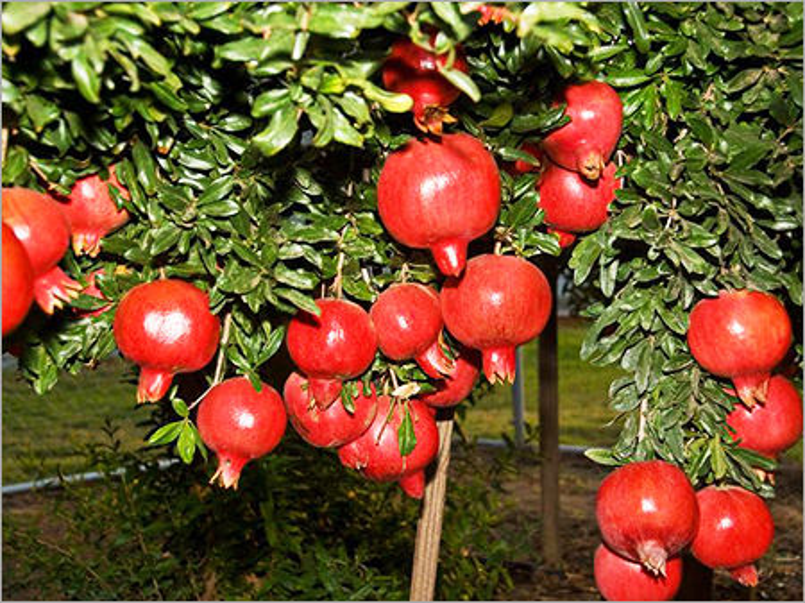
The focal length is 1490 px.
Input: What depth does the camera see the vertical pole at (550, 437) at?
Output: approximately 4.28 meters
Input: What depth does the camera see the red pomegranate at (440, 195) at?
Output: approximately 1.07 meters
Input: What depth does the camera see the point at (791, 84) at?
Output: approximately 1.18 meters
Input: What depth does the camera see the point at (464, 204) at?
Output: approximately 1.07 meters
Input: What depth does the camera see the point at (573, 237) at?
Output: approximately 1.27 meters
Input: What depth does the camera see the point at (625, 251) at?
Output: approximately 1.27 meters
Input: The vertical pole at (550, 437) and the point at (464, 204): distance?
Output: approximately 3.27 meters
